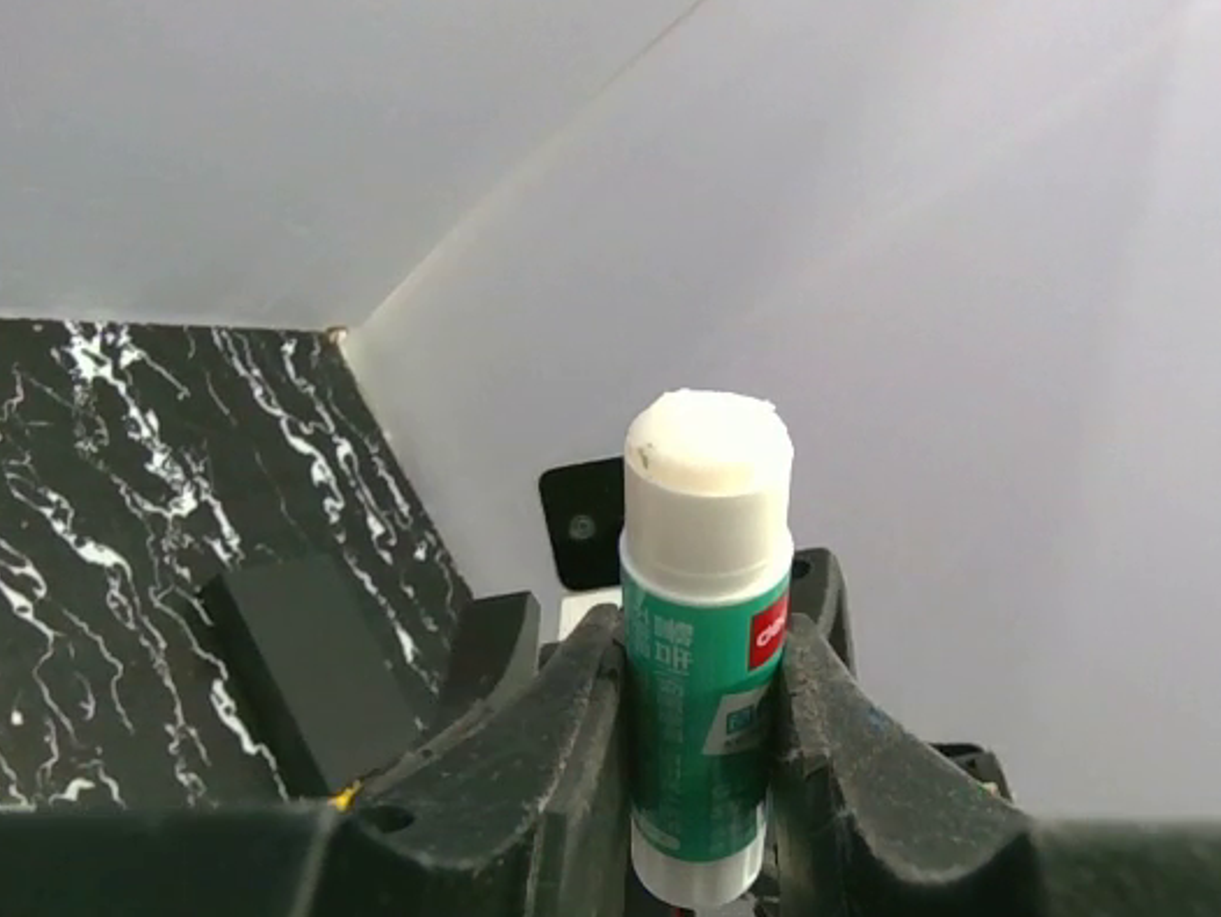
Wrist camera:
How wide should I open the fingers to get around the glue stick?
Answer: Maybe 0.7 inches.
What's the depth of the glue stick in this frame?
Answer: Close to 4.2 inches.
